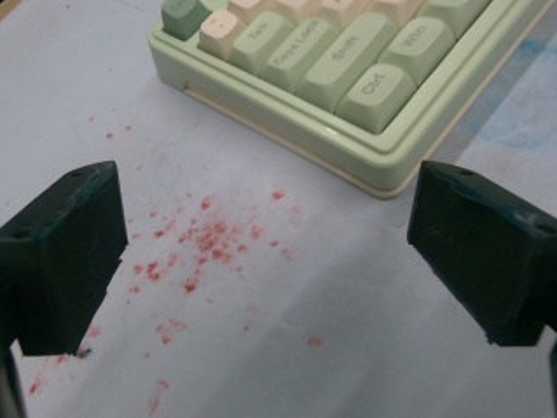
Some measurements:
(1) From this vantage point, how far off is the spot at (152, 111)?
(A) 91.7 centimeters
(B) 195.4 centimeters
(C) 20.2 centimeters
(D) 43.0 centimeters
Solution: (C) 20.2 centimeters
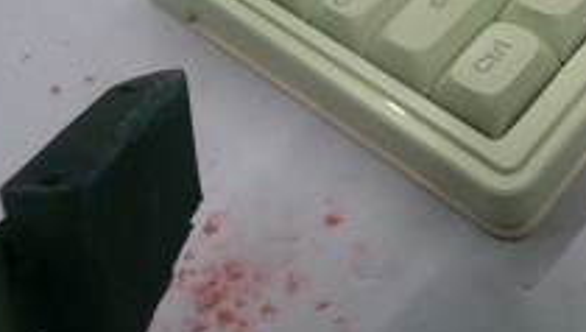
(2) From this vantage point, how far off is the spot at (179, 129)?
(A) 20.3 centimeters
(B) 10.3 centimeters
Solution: (B) 10.3 centimeters
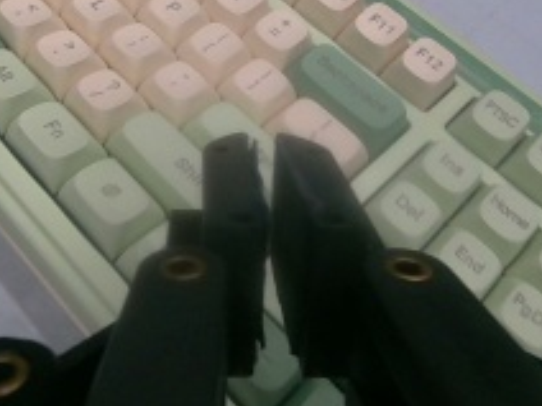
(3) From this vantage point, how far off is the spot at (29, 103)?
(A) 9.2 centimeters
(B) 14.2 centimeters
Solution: (B) 14.2 centimeters
